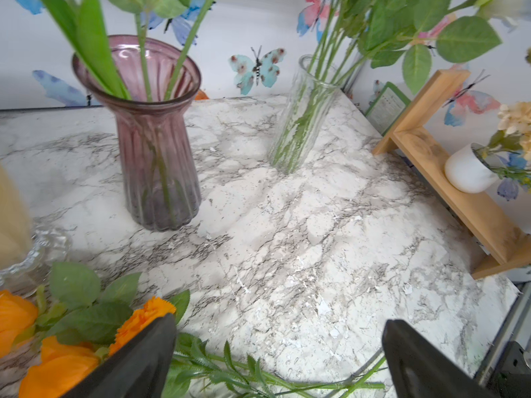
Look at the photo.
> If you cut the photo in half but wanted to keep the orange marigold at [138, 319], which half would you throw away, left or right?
Right
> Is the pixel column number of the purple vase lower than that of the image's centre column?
Yes
